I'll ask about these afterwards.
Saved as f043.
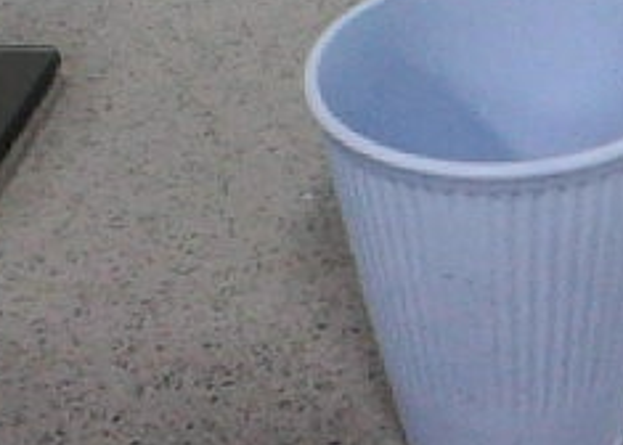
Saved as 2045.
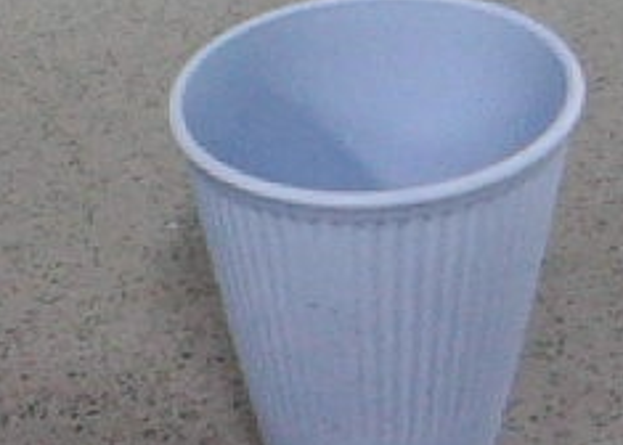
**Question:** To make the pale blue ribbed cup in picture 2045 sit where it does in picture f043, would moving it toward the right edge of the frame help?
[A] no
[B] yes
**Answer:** B

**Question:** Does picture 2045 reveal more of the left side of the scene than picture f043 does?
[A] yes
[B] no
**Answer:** B

